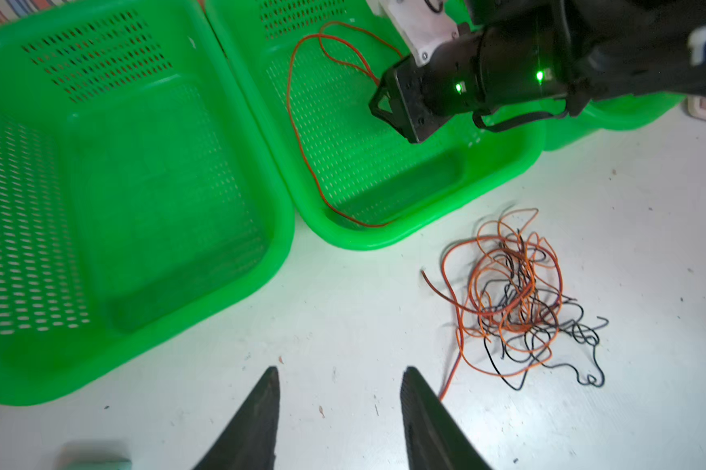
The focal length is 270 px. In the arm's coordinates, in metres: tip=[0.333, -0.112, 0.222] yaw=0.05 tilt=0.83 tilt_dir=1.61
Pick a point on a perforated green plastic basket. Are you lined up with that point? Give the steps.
Perforated green plastic basket: pixel (121, 203)
Going straight down, the gripper lands at: (333, 356)
Error right in the picture ≈ -0.262 m
Error up in the picture ≈ 0.162 m
Picture right, in the arm's axes = (cos(yaw), sin(yaw)) = (cos(0.05), sin(0.05)) = (0.999, 0.050)
Picture up, in the arm's axes = (-sin(yaw), cos(yaw)) = (-0.050, 0.999)
Move = error right · picture right + error up · picture up = -0.262 · (0.999, 0.050) + 0.162 · (-0.050, 0.999) = (-0.270, 0.149) m
Goal = tip + move = (0.333, -0.112) + (-0.270, 0.149) = (0.063, 0.037) m
Length of the move = √((-0.270)² + 0.149²) = 0.308 m
Lined up (within 0.02 m)? 0.308 ≥ 0.02, so no
